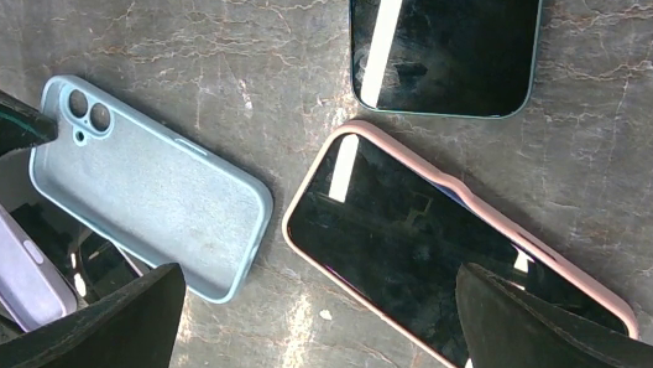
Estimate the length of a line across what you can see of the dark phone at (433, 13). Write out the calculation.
Physical size ≈ 6.9 cm
Opposite edges: (351, 13), (538, 13)
Size in pixels = 538 − 351 = 187 px
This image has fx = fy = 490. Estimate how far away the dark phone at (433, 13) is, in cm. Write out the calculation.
Depth = focal length × physical size / size in pixels = 490 × 6.9 / 187 = 18.1 cm
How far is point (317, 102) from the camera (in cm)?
22.0
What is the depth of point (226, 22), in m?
0.223
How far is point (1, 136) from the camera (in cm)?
25.3
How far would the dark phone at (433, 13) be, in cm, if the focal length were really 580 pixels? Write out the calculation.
Depth = focal length × physical size / size in pixels = 580 × 6.9 / 187 = 21.4 cm
